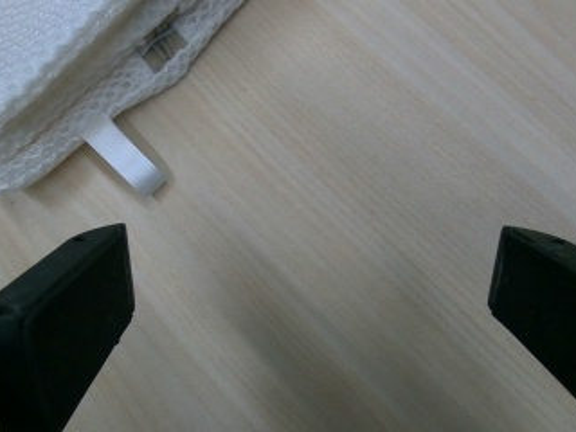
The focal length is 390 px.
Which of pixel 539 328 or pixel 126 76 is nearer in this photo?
pixel 539 328

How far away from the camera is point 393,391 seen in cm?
12.3

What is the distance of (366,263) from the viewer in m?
0.129

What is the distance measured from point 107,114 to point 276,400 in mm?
113

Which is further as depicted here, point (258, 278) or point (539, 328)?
point (258, 278)

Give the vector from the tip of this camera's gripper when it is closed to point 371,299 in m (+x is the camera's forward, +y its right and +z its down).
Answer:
(0.015, 0.021, 0.021)

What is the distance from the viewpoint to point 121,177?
140mm

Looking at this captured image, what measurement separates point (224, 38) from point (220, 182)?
5.4cm

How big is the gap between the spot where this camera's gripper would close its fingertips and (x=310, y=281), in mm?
23

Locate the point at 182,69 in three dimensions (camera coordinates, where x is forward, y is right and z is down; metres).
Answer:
(0.140, -0.038, -0.053)

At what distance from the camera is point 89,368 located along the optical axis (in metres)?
0.071

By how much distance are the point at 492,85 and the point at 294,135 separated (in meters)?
0.068

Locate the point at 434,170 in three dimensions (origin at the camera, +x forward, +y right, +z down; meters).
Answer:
(0.131, 0.048, -0.015)

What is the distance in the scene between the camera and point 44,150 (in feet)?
0.437

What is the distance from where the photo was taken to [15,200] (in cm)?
14.2

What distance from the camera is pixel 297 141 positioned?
13.6 centimetres

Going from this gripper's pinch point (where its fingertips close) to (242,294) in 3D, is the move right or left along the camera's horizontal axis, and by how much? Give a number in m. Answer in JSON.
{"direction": "left", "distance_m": 0.021}

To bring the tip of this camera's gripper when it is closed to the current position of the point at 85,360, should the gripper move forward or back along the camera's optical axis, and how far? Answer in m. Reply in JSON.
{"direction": "back", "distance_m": 0.043}

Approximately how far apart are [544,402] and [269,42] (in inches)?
5.81

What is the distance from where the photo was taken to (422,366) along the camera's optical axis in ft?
0.406

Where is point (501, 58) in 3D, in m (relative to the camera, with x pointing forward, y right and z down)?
(0.133, 0.072, -0.053)

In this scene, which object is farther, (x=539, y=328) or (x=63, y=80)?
(x=63, y=80)

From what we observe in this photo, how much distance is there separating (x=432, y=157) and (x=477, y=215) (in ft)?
0.077

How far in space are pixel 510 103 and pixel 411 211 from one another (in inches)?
1.93

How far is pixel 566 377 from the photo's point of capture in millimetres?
72
